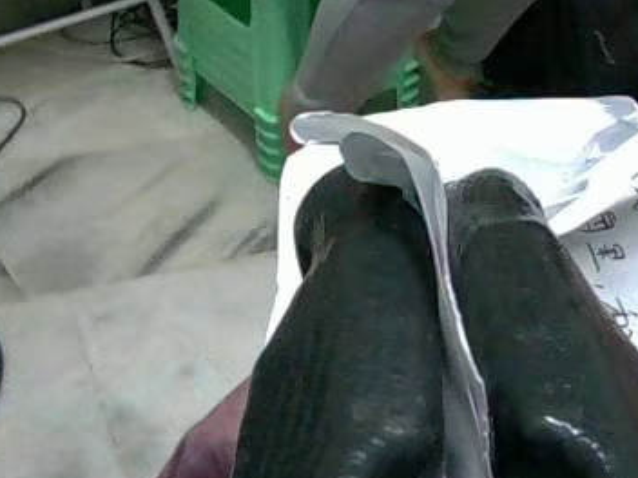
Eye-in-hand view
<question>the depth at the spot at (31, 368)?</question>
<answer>98.8 centimetres</answer>
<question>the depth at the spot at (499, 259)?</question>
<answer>6.9 centimetres</answer>
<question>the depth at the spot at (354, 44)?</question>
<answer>85.4 centimetres</answer>
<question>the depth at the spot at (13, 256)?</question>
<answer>110.7 centimetres</answer>
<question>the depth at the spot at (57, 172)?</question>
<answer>122.4 centimetres</answer>
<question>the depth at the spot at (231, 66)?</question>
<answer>114.5 centimetres</answer>
